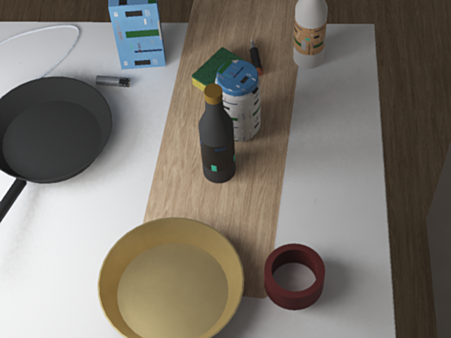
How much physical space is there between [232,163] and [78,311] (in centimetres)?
36.8

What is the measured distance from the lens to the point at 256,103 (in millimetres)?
1534

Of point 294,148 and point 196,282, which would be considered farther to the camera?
point 294,148

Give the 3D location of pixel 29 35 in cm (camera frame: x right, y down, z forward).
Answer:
(-40.4, -27.5, 177.7)

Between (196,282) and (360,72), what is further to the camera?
(360,72)

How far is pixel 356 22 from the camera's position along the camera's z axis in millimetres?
2847

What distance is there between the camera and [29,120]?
5.417 ft

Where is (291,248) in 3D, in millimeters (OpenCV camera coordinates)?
(109, 132, 1429)

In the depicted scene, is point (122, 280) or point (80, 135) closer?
point (122, 280)

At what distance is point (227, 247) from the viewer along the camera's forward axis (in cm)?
144.5

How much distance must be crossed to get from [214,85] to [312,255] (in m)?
0.321

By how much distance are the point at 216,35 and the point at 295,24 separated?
19.9 centimetres

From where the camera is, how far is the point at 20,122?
1650mm

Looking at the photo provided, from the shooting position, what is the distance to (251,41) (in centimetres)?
173.2

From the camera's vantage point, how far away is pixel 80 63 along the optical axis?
1.731 metres

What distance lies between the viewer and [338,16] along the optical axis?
286.5 centimetres

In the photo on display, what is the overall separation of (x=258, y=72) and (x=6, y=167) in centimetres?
51.2
